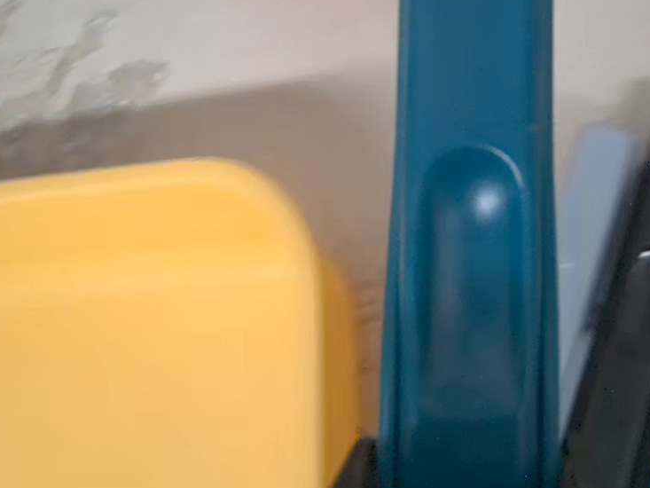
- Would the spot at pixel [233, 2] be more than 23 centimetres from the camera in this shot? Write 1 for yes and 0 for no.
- 1
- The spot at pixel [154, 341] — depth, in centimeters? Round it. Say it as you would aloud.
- twenty-nine centimetres
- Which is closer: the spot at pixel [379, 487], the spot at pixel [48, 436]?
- the spot at pixel [379, 487]
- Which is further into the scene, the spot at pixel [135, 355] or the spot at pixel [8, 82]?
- the spot at pixel [8, 82]
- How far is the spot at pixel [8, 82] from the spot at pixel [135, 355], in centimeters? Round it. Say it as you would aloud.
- eighteen centimetres
